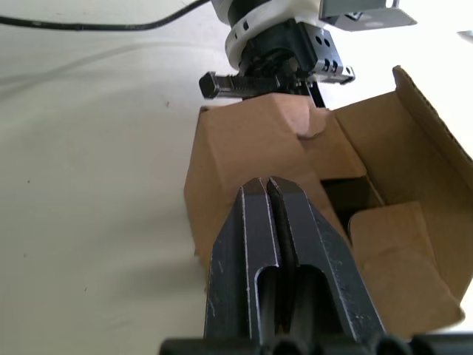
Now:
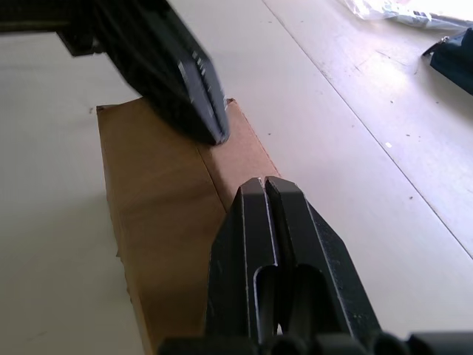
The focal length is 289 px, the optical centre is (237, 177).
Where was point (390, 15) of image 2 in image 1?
[465, 27]
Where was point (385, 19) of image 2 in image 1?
[458, 31]
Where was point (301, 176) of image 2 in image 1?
hidden
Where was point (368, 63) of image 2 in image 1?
[439, 78]
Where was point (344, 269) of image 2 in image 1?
on the gripper
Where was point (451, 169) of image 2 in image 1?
out of view
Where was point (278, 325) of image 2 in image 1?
on the gripper
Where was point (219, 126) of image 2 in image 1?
moved
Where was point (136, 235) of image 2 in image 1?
hidden
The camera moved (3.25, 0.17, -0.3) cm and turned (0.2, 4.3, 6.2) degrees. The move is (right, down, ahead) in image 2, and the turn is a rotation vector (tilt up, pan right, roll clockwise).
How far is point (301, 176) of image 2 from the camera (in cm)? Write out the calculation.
In image 1: hidden, so can't triangulate
Depth: about 21.6 cm
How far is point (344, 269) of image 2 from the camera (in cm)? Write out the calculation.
In image 1: it moves with the camera, so can't triangulate
Depth: about 6.1 cm
